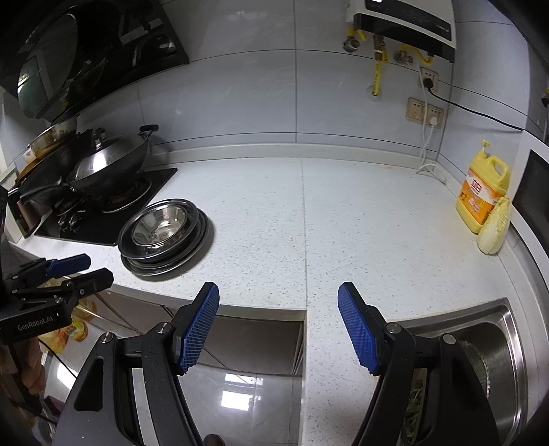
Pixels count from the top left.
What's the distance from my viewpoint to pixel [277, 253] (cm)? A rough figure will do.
approx. 37 cm
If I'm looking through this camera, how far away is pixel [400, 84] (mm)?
approx. 480 mm
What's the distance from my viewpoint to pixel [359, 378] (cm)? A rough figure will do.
approx. 21 cm
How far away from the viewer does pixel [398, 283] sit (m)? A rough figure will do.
approx. 0.31 m
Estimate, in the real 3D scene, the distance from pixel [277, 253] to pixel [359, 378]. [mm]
approx. 247 mm
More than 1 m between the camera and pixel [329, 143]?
nope
